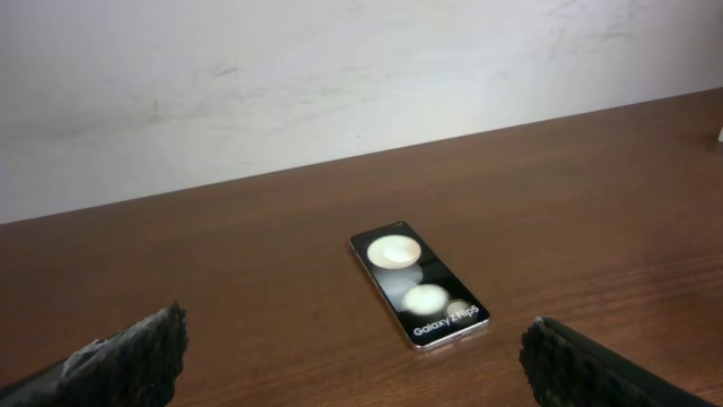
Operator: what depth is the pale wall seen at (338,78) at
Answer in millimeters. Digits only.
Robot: 565
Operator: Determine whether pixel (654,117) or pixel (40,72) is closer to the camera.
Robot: pixel (40,72)
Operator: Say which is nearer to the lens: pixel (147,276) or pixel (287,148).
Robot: pixel (147,276)
